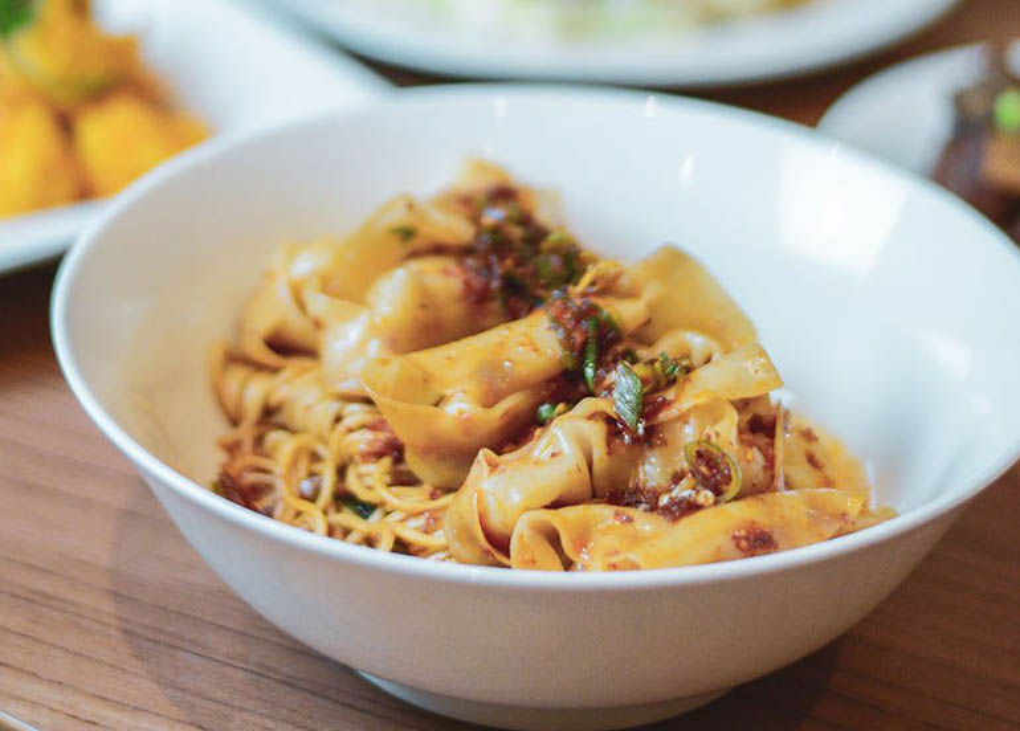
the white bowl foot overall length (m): 0.075
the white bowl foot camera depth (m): 0.341
